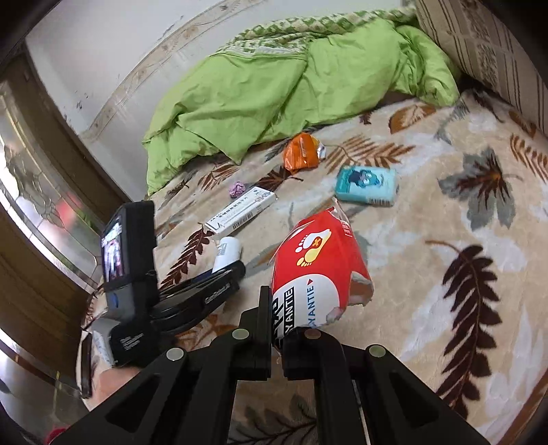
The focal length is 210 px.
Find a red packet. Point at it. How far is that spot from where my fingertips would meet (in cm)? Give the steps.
Where the fingertips would meet: pixel (272, 294), depth ~ 12.9 cm
Red packet: pixel (320, 275), depth ~ 8.7 cm
Ahead = object depth - fingertip depth = 8.7 - 12.9 = -4.2 cm
Right of the fingertips ~ 2.0 cm
Down from the fingertips ~ -2.0 cm
Distance = sqrt(ahead**2 + right**2 + down**2) = sqrt((-4.2)**2 + 2.0**2 + (-2.0)**2) = 5.1 cm
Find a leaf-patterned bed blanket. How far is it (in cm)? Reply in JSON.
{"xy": [427, 258], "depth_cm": 15.2}
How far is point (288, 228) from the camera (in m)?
0.27
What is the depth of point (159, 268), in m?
0.35
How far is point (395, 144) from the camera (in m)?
0.28
